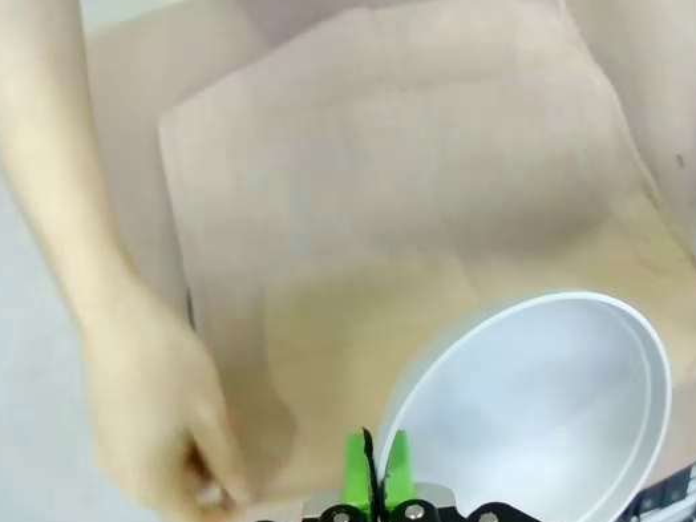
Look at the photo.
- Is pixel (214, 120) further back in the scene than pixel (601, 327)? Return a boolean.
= true
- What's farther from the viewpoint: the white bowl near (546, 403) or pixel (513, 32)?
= pixel (513, 32)
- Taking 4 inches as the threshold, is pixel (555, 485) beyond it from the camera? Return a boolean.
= true
